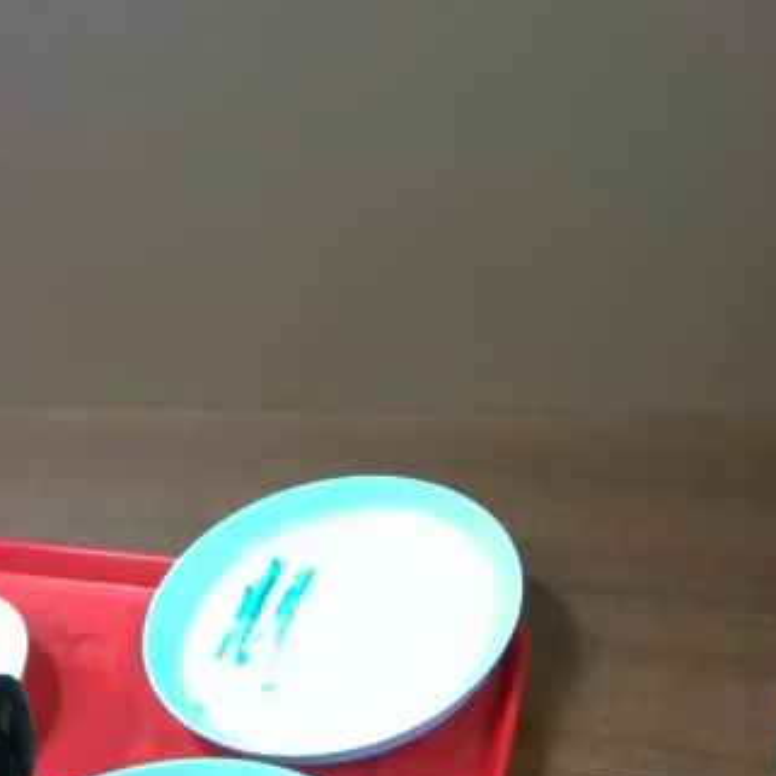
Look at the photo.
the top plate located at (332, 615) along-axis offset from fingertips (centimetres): 25
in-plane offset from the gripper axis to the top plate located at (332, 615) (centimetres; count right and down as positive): -4, 18
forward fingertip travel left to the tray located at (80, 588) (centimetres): 30
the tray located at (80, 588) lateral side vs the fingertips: left
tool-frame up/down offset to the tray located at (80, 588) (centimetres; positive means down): 20
